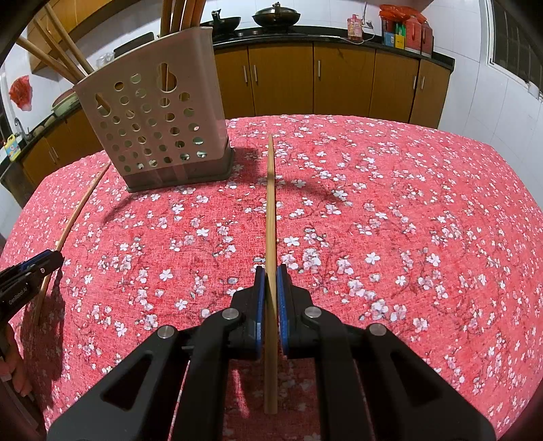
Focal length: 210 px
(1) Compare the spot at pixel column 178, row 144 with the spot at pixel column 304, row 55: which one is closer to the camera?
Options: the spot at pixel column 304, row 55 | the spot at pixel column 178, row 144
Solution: the spot at pixel column 178, row 144
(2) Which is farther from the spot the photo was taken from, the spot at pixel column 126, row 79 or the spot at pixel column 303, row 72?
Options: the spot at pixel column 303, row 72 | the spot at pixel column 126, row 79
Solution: the spot at pixel column 303, row 72
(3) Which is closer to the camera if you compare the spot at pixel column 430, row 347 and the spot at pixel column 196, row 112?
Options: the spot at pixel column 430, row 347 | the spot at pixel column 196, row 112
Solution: the spot at pixel column 430, row 347
